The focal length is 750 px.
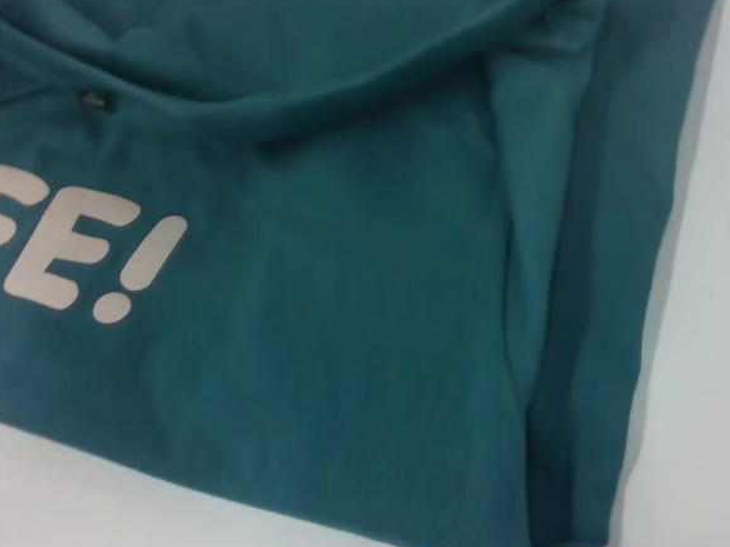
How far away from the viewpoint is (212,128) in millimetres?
284

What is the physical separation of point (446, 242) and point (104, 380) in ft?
0.434

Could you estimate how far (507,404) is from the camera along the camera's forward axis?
0.243m

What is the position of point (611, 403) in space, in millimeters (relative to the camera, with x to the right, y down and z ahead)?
(79, 42, 241)

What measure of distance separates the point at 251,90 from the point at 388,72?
7.1 centimetres

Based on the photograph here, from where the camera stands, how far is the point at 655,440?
236 millimetres

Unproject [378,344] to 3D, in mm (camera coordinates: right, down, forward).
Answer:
(5, 25, 260)

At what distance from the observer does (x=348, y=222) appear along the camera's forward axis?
0.932 feet

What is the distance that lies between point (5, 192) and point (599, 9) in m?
0.246

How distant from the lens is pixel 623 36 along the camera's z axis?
11.89 inches

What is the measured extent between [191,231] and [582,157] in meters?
0.152

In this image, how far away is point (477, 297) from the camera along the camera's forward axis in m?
0.261

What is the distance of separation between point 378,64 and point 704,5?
0.432ft

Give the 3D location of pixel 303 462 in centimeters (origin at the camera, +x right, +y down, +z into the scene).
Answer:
(-2.0, 6.2, 24.6)

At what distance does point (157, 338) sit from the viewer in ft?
0.908

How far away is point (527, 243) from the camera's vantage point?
0.866ft

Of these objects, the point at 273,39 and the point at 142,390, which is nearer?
the point at 142,390

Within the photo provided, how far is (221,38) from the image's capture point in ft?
1.076

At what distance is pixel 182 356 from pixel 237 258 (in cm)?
4.2

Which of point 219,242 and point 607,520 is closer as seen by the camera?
point 607,520

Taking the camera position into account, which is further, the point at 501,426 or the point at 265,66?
the point at 265,66
